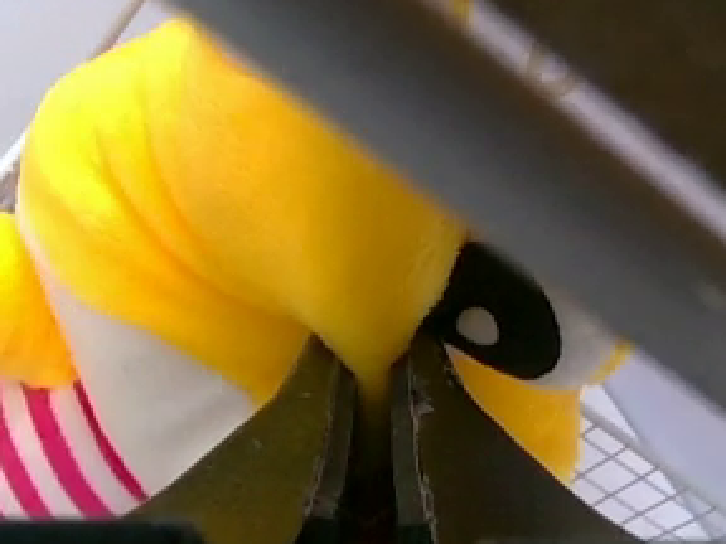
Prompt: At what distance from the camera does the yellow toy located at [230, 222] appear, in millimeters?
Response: 130 millimeters.

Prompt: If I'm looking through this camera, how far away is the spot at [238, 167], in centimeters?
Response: 12.7 centimeters.

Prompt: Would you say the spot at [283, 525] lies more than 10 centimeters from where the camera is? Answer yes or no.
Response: No.

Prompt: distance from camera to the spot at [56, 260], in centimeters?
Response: 15.2 centimeters.

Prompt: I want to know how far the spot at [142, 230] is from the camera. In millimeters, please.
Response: 143 millimeters.

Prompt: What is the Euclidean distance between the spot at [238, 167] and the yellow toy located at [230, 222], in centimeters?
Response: 0.8 centimeters.

